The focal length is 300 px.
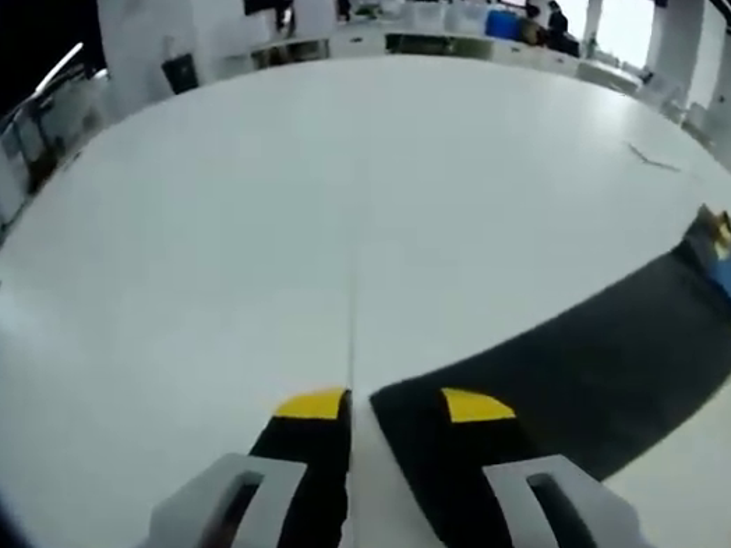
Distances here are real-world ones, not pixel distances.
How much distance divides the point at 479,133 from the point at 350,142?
0.15 m

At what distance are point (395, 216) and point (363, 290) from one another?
0.07m

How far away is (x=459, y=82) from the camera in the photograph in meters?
0.46

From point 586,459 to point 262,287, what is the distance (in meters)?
0.21

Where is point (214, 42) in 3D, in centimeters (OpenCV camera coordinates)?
(-126.3, -180.3, 157.1)

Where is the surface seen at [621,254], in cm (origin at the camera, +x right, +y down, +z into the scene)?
(20.4, -1.4, 17.1)

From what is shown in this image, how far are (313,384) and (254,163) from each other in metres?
0.24

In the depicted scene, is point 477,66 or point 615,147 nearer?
point 615,147

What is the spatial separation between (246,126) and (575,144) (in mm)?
466

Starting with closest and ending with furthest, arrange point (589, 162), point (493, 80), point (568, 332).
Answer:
point (568, 332)
point (589, 162)
point (493, 80)

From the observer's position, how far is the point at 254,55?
2014 mm

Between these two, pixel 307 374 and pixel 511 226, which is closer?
pixel 307 374

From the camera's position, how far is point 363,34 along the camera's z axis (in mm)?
1548

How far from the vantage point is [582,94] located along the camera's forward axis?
509mm

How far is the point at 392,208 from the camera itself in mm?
218

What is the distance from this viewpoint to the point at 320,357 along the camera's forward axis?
147mm

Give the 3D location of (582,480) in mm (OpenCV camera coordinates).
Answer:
(55, 55, 47)

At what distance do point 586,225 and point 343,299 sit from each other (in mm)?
205

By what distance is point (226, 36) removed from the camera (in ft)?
5.24

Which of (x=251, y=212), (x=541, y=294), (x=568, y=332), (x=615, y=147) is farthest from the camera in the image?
(x=615, y=147)

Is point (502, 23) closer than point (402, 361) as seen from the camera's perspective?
No

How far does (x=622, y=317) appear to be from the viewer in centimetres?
13.6

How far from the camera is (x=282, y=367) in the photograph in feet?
0.47
